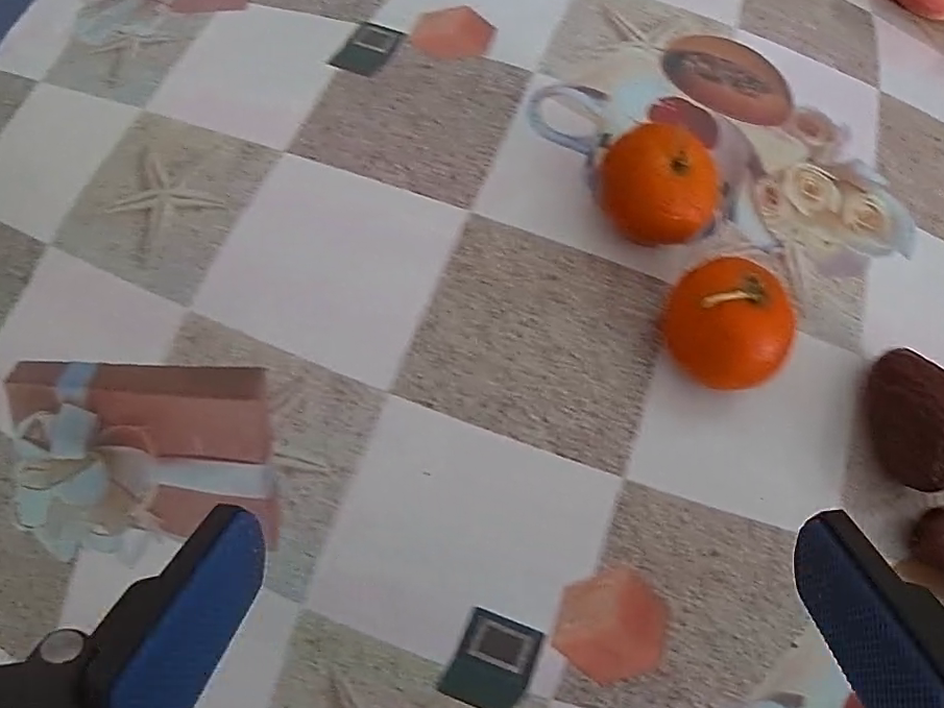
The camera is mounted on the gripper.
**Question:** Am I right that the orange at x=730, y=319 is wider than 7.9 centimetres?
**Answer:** no

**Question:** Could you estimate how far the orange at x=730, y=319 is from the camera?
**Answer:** 15.5 centimetres

